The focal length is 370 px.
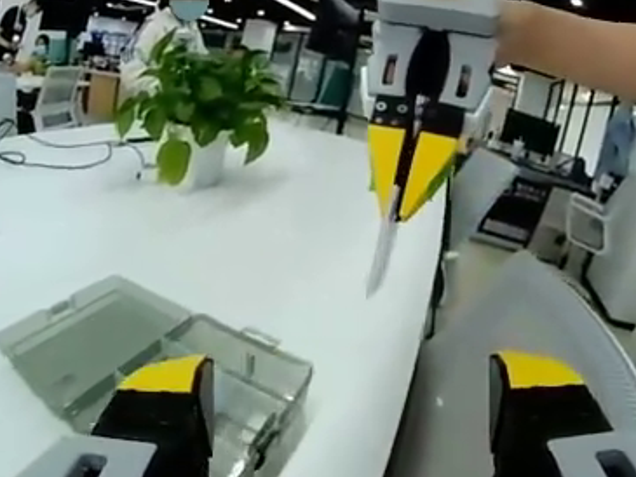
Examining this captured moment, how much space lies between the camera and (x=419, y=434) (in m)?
0.271

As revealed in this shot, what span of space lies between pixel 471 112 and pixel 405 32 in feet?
0.229

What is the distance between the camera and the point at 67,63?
2.633m

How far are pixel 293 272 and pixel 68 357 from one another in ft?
1.034

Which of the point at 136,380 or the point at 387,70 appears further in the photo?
the point at 387,70

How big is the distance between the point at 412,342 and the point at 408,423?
12.0 cm

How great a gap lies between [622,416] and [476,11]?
0.810 feet

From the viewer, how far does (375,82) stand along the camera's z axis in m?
0.190

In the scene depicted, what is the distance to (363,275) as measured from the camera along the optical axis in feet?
1.718

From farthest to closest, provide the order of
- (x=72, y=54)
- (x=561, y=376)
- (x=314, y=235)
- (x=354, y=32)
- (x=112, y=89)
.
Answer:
(x=112, y=89) → (x=72, y=54) → (x=354, y=32) → (x=314, y=235) → (x=561, y=376)

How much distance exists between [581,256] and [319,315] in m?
2.942

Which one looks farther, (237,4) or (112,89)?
(237,4)

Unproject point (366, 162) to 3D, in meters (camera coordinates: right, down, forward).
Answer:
(0.180, -0.280, 1.330)

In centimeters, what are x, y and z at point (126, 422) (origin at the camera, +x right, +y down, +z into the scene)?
(-4.6, 4.5, 7.2)

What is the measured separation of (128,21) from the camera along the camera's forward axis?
4365mm

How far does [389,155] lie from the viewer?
0.576 feet

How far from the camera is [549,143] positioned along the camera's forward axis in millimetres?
2904

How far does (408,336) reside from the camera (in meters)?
0.407

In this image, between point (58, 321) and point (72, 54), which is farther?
point (72, 54)

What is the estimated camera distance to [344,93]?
197.3cm

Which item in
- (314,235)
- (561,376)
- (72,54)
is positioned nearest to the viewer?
(561,376)

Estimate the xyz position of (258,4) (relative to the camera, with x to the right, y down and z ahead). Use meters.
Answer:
(-1.019, -3.668, 4.923)

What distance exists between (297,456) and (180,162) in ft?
1.840
